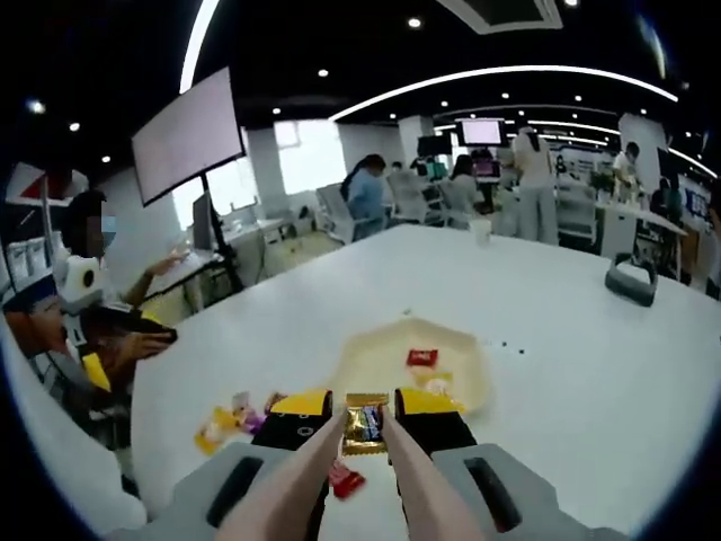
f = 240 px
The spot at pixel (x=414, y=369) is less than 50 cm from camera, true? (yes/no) Yes.
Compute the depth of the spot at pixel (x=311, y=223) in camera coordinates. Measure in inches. Maybe 190.6 in.
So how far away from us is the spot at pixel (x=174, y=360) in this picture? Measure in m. 0.390 m or so.
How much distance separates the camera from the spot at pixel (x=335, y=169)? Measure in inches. Depth: 200.4 in.
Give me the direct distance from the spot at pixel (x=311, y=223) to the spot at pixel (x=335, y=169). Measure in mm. 1456 mm or so.
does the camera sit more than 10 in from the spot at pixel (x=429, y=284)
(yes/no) Yes.
